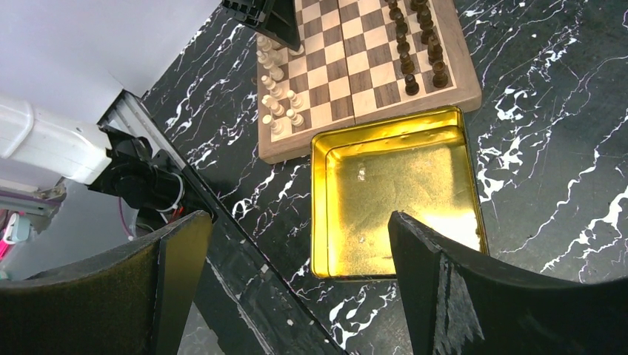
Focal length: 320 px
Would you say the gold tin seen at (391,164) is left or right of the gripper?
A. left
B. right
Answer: B
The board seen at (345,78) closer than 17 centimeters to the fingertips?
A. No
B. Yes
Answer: A
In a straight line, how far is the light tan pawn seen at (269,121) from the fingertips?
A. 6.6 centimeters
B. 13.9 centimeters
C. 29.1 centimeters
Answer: C
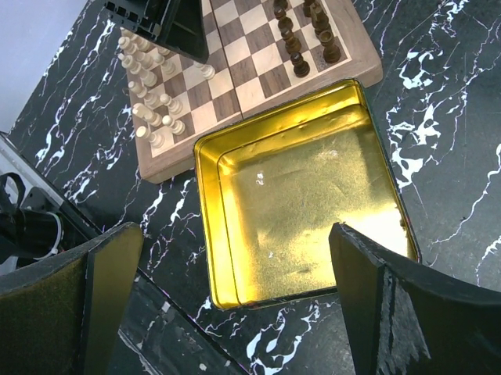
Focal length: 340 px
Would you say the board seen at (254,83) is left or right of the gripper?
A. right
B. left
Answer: A
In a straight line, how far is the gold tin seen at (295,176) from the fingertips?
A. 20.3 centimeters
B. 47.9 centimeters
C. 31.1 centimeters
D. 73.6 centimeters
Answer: A
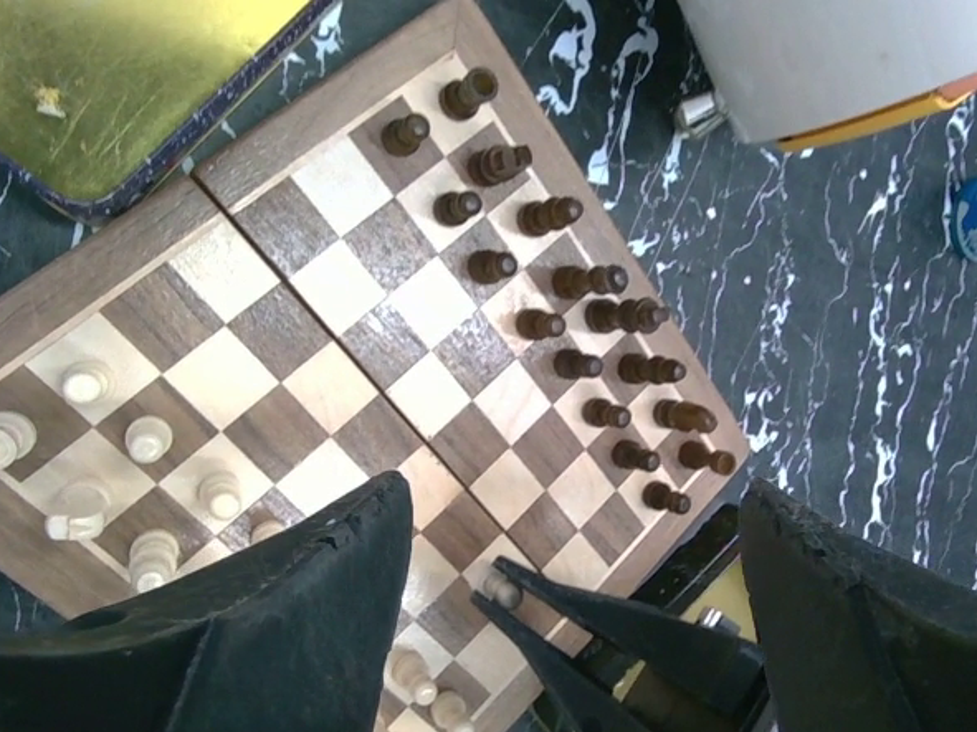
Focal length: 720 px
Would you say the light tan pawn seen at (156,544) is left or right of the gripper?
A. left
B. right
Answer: A
